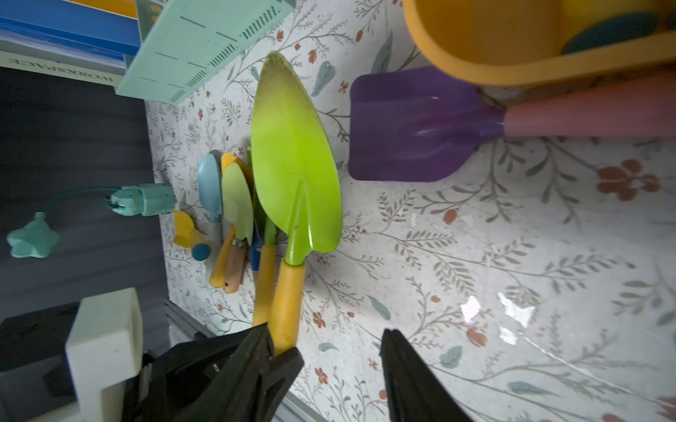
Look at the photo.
Suppose you stand behind the camera facing the same way. Which shoulder, left or right, is the pink handle at x=606, y=112 farther from?
left

Counting pixel columns from the left edge, does the pink handle at x=606, y=112 come after the middle column?
yes

If the photo were flipped upside down, which of the yellow handle at x=285, y=317 or the pink handle at x=606, y=112 would end up nearer the top edge?
the yellow handle

